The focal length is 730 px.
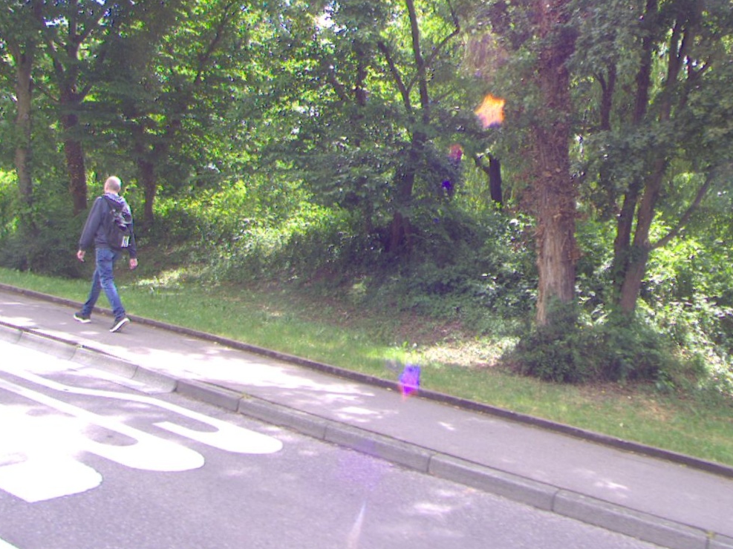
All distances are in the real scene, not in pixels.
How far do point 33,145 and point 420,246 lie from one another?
8.63 meters

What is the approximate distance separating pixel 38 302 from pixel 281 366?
4963 mm

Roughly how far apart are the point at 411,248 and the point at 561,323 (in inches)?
284

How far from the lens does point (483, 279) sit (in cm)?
1422

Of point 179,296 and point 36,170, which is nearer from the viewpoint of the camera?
point 179,296

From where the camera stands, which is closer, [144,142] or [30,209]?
[30,209]

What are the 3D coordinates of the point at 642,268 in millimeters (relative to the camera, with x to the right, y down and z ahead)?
(4083, -88, 10560)

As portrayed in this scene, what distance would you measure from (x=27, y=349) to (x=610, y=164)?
26.2ft

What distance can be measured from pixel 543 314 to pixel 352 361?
10.3 feet

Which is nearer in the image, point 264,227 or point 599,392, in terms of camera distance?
point 599,392

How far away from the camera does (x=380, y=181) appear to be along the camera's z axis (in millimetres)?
12812

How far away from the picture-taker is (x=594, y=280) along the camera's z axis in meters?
13.0

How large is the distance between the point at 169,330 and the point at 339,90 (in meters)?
7.64

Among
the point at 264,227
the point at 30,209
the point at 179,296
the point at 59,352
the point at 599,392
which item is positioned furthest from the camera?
the point at 264,227

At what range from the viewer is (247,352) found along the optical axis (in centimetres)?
926

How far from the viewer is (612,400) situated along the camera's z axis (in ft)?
28.7

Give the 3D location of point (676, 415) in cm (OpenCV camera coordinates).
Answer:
(374, 163, 859)

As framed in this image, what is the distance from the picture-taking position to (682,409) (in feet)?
29.6

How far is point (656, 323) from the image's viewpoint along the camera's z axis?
11.3 metres

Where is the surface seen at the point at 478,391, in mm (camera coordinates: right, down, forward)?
(1236, 1235, 7979)

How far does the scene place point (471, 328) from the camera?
12.6 m

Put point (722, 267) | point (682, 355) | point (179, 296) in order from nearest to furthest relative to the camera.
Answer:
point (682, 355), point (722, 267), point (179, 296)

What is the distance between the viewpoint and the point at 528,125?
9386mm
